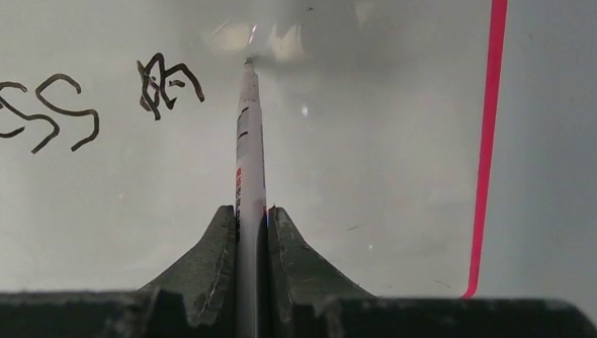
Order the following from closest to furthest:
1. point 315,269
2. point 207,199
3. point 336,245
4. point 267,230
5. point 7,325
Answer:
point 7,325 < point 315,269 < point 267,230 < point 207,199 < point 336,245

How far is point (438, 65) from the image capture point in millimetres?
199

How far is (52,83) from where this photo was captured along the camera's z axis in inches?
7.76

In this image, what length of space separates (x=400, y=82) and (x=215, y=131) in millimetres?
92

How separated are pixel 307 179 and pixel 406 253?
90 mm

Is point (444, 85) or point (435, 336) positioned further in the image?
point (444, 85)

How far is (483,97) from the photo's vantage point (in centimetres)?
21.0

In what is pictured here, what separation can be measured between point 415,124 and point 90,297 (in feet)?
0.658

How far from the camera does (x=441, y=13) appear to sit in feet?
0.601

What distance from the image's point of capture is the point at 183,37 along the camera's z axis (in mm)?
185

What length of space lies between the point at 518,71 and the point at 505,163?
7.5 centimetres

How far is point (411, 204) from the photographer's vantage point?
10.03 inches

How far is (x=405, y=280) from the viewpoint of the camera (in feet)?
0.992

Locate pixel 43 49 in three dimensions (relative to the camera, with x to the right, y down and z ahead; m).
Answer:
(-0.116, -0.055, 0.186)

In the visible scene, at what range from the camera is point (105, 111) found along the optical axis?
209 millimetres

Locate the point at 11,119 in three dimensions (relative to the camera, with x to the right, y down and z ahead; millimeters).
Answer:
(-148, -25, 210)

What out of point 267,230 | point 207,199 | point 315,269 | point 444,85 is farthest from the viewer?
point 207,199

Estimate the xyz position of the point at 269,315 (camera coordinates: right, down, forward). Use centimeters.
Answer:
(-0.7, 3.6, 10.6)

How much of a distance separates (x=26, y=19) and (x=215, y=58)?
83mm

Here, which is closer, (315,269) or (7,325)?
(7,325)

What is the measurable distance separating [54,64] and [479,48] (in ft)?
0.626

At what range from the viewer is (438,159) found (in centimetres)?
23.3

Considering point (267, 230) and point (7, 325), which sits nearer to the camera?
point (7, 325)
